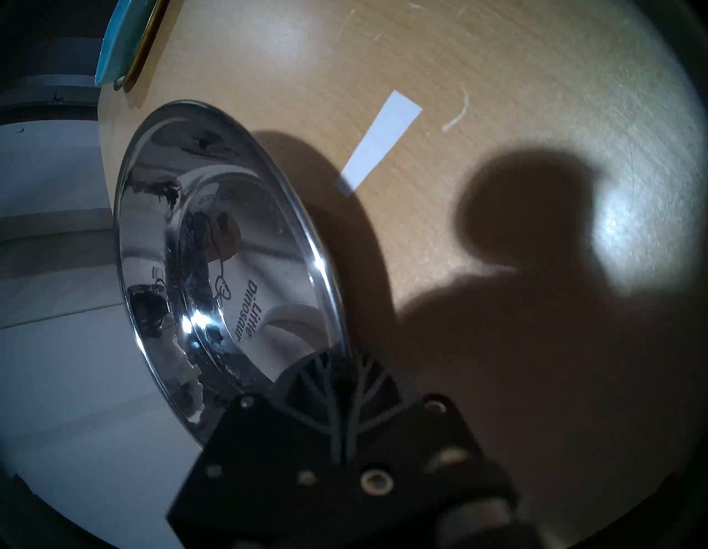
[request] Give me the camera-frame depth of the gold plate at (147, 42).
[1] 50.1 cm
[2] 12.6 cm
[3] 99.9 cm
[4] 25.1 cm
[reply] [4]
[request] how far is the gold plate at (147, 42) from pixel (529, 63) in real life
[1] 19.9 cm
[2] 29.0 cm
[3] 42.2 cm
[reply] [3]
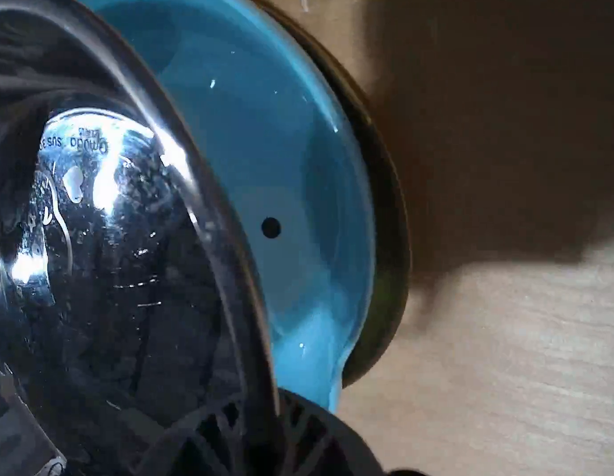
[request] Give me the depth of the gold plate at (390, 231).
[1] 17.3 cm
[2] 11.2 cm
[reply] [1]
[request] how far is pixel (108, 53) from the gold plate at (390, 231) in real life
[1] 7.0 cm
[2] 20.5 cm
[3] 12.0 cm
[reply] [3]
